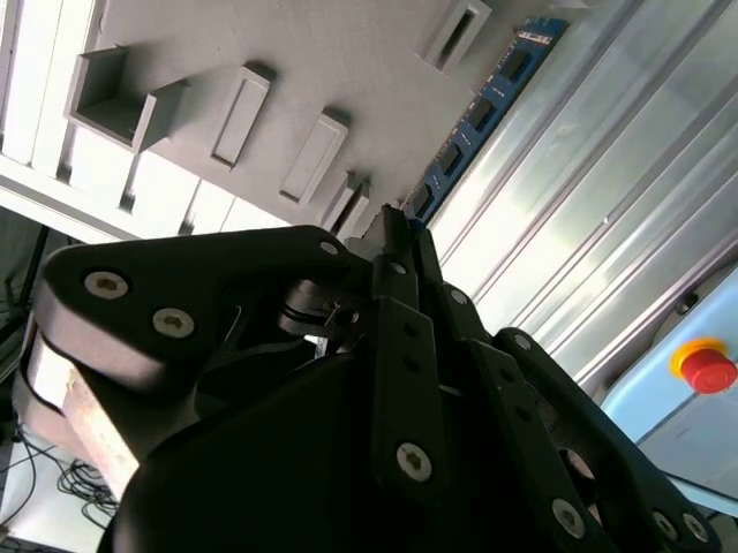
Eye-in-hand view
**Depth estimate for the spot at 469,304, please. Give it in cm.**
12.9

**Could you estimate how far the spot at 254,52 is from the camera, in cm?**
23.7

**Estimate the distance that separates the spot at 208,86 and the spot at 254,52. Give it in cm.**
3.2

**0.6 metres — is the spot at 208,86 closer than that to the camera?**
yes

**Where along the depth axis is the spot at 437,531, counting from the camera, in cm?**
6.4

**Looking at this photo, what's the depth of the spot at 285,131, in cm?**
25.9

